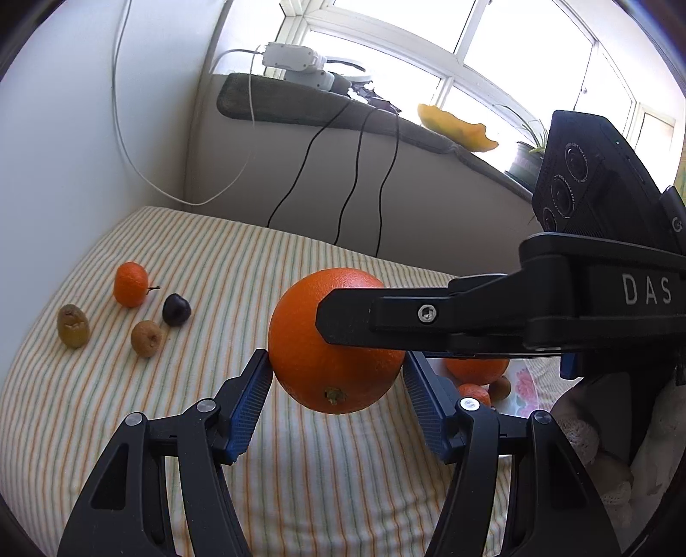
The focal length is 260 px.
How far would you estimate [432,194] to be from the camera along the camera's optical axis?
46.8 cm

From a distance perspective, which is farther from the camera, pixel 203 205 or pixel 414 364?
pixel 203 205

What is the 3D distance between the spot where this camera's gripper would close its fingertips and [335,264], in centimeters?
19.7

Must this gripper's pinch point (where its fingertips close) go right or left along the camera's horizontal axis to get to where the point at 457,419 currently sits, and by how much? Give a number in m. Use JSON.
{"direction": "right", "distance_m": 0.037}

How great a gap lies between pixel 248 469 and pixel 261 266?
0.201m

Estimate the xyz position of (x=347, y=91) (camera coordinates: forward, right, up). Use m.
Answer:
(0.413, 0.018, 0.378)

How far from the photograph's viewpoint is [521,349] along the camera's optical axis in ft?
0.202

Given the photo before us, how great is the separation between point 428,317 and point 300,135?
0.415 m

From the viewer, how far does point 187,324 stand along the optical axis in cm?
19.3

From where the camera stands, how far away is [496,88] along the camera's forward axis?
2.783 feet

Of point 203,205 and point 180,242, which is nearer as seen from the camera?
point 180,242

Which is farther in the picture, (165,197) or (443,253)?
(443,253)

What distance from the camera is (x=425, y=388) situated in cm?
8.4

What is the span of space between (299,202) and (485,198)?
383mm

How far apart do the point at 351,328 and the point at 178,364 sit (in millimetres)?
155

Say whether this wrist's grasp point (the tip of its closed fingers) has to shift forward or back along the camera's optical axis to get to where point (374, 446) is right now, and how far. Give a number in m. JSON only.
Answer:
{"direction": "forward", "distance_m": 0.034}

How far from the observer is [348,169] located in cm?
42.1

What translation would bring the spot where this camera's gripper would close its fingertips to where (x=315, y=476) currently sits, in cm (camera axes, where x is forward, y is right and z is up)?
(0.6, -1.4, -8.9)

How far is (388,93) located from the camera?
3.171 feet

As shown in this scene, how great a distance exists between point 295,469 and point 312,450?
19mm

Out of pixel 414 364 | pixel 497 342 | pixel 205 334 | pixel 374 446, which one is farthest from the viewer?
pixel 205 334

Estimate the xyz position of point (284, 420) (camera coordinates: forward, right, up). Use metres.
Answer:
(0.163, -0.037, -0.094)

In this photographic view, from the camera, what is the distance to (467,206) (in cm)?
48.6

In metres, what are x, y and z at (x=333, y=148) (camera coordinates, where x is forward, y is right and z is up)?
(0.398, -0.007, 0.228)

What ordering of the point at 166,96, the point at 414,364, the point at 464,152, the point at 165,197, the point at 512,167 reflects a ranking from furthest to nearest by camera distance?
the point at 512,167, the point at 464,152, the point at 165,197, the point at 166,96, the point at 414,364

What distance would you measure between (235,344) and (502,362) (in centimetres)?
23.3

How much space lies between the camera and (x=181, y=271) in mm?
230
